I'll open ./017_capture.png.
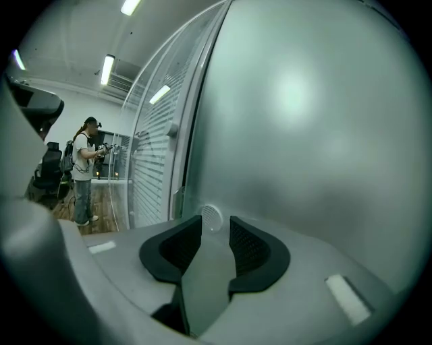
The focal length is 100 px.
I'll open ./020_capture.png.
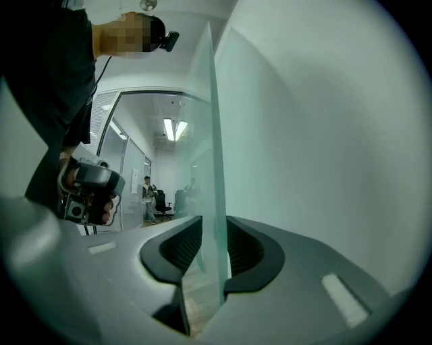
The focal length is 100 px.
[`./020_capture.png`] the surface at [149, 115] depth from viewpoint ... 247.5 centimeters
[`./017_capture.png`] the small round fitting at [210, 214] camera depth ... 15.0 centimeters
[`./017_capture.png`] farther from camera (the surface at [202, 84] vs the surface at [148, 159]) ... the surface at [148, 159]
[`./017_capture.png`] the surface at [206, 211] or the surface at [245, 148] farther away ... the surface at [206, 211]
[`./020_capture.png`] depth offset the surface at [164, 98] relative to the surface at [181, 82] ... 112.3 centimeters
